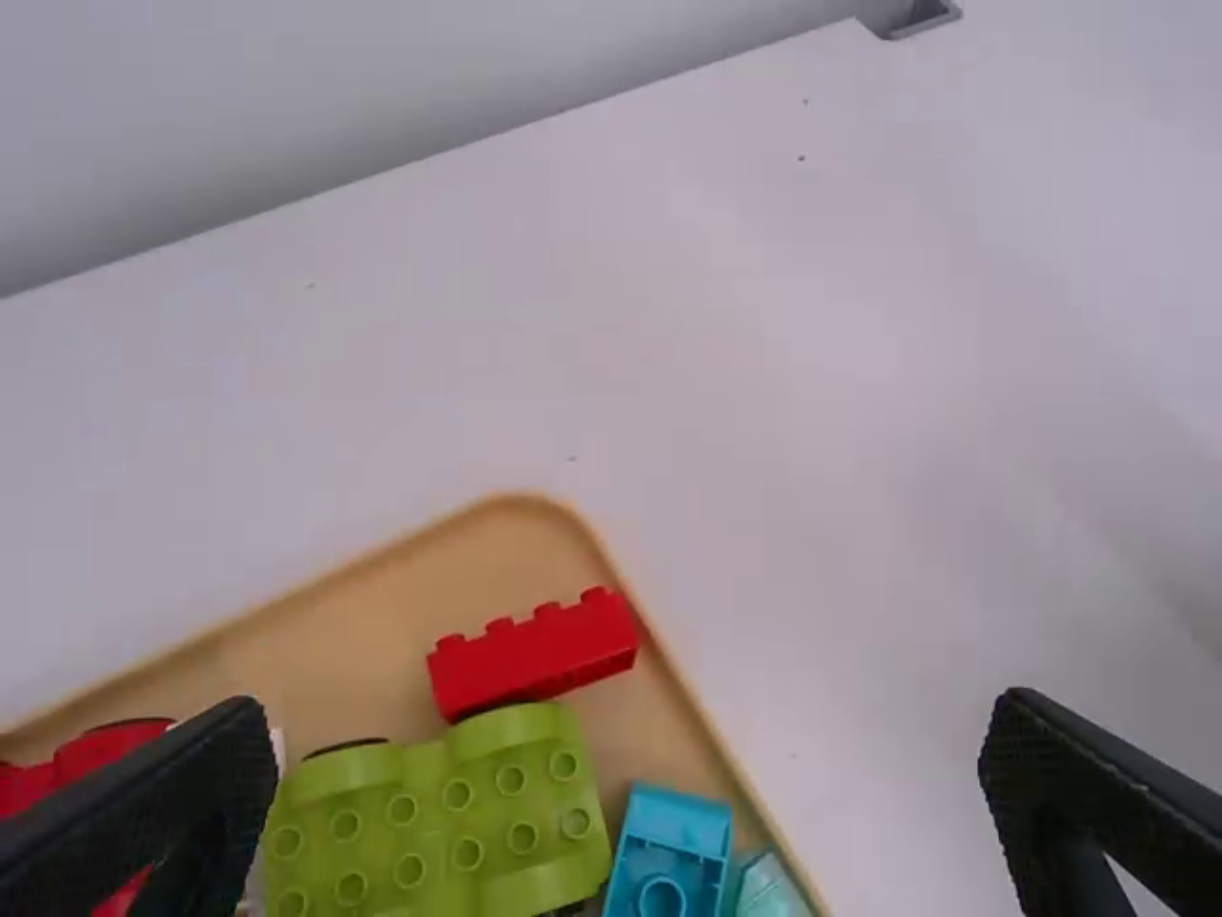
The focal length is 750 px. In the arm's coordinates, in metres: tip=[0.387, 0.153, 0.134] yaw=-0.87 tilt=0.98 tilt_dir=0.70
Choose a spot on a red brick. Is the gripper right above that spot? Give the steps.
Red brick: pixel (535, 654)
Where the gripper would land: (633, 828)
Gap right in the image ~ -0.030 m
Gap up in the image ~ 0.049 m
Image right, in the arm's axes = (cos(yaw), sin(yaw)) = (cos(-0.87), sin(-0.87)) = (0.645, -0.764)
Image up, in the arm's axes = (-sin(yaw), cos(yaw)) = (0.764, 0.645)
Move = gap right * image right + gap up * image up = -0.030 * (0.645, -0.764) + 0.049 * (0.764, 0.645) = (0.018, 0.055) m
Target = tip + move = (0.387, 0.153) + (0.018, 0.055) = (0.405, 0.208) m
Length of the move = sqrt(0.018**2 + 0.055**2) = 0.058 m
Lined up (within 0.02 m)? 0.058 >= 0.02, so no
